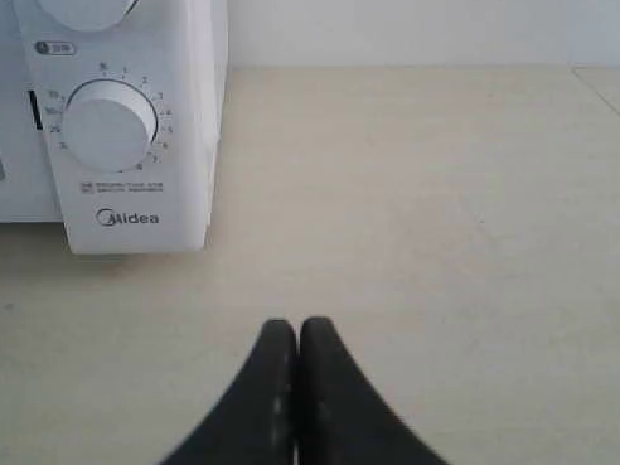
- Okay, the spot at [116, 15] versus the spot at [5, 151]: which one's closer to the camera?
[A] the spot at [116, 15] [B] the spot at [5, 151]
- [A] the spot at [116, 15]
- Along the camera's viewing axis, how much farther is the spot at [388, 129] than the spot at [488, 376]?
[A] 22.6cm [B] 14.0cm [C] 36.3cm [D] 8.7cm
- [A] 22.6cm
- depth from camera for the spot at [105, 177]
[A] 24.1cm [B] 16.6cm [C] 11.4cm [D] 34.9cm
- [D] 34.9cm
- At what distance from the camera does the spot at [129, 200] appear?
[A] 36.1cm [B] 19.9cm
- [A] 36.1cm
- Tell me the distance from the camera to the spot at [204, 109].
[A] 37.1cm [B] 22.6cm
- [A] 37.1cm
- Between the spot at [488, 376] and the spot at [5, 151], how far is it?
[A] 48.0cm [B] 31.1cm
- [B] 31.1cm
